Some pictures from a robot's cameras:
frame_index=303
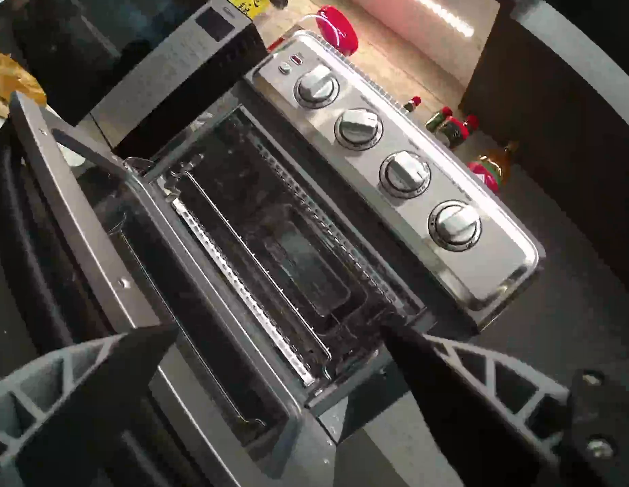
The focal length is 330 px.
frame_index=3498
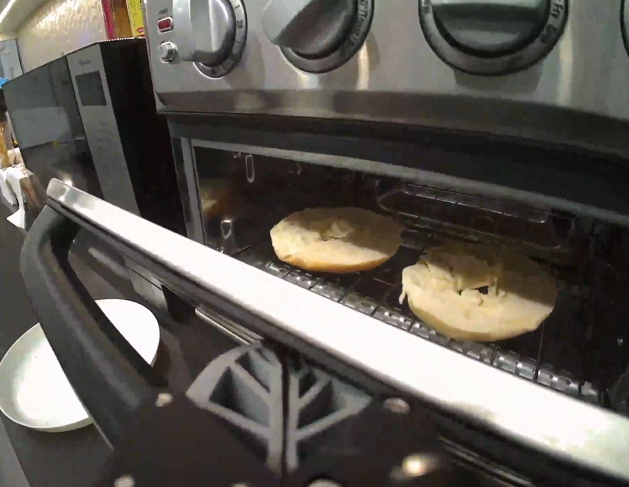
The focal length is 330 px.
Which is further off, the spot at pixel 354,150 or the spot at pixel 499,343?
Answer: the spot at pixel 499,343
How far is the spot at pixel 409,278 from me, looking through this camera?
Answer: roughly 0.226m
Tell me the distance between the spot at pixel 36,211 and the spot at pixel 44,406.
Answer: roughly 0.614m
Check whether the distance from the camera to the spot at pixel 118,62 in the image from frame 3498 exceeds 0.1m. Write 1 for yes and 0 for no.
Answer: 1
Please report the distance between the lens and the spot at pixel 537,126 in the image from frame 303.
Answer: roughly 0.564m
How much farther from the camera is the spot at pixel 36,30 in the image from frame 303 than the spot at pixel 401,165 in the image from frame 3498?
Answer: 0.316m
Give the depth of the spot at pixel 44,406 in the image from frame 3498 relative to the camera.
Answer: roughly 0.264m
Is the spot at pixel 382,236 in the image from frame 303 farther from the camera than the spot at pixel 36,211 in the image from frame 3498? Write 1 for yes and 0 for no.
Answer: 0
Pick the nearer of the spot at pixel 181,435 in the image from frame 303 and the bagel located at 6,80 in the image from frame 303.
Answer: the spot at pixel 181,435 in the image from frame 303
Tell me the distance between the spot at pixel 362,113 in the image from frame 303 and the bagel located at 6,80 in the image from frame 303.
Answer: roughly 0.412m
